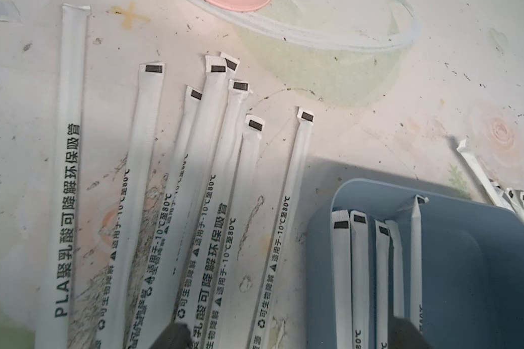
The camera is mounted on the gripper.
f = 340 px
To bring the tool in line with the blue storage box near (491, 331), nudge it right.
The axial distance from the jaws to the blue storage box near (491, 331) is 106 mm.
